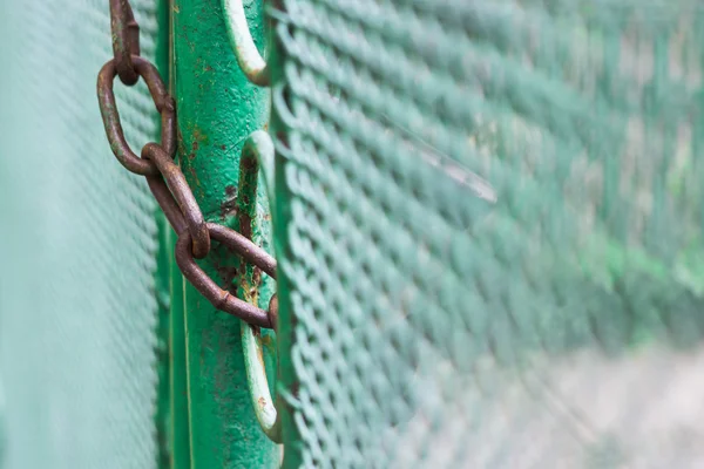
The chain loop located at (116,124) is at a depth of 42.1 centimeters.
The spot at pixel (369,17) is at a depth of 30.6 centimeters.
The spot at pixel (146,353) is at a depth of 48.5 centimeters.
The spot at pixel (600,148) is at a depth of 25.4 centimeters.
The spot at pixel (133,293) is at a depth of 49.4 centimeters.
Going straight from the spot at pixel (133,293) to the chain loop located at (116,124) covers 9.6 centimeters.
